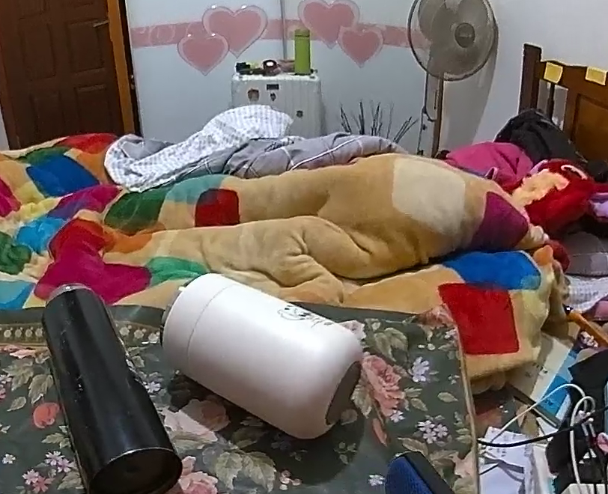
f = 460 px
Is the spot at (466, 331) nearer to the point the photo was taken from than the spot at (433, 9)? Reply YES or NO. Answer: YES.
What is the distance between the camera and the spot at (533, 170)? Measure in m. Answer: 1.104 metres.
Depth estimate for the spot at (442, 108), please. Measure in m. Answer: 2.226 metres.
